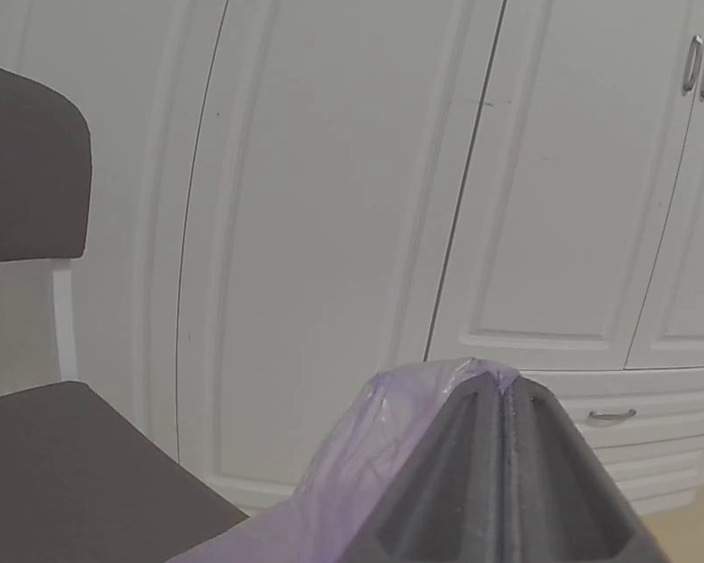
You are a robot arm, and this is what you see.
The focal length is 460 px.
Q1. How far is the point at (183, 226) from where the picture was taken? [centimetres]
A1. From where the picture was taken, the point at (183, 226) is about 70.4 cm away.

Q2. 30 cm — is the point at (690, 137) closer than that to the camera? Write 1 for yes and 0 for no.
A2. 0

Q3. Measure the point at (593, 189) to the point at (183, 226), straight line. [centimetres]
A3. Taking depth into account, the point at (593, 189) and the point at (183, 226) are 65.1 cm apart.

Q4. What's the depth to the point at (316, 211)? [centimetres]
A4. The range from the camera to the point at (316, 211) is 69.2 cm.

Q5. Find the distance between the point at (281, 322) and the camera. [centimetres]
A5. Along the camera's viewing axis, the point at (281, 322) is 75.8 cm out.

Q6. Estimate how far the point at (316, 211) lies from the point at (690, 137) in the physical scene. [centimetres]
A6. Taking depth into account, the point at (690, 137) and the point at (316, 211) are 66.4 cm apart.

Q7. Can you tell if the point at (593, 189) is more than 40 cm away from the camera? Write 1 for yes and 0 for no.
A7. 1

Q8. Can you estimate how far the point at (281, 322) is from the point at (298, 228)? [centimetres]
A8. The straight-line distance between the point at (298, 228) and the point at (281, 322) is 15.6 cm.

